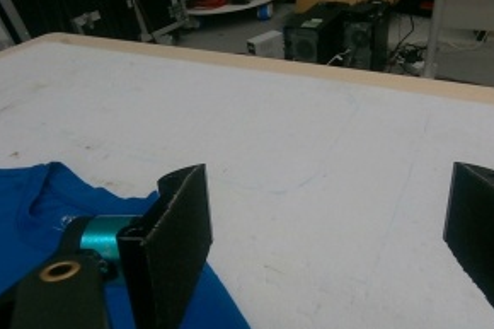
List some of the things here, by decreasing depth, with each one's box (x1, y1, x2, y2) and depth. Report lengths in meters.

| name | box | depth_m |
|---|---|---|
| blue tape roll | [257, 3, 273, 20] | 2.595 |
| white box | [247, 31, 284, 58] | 1.973 |

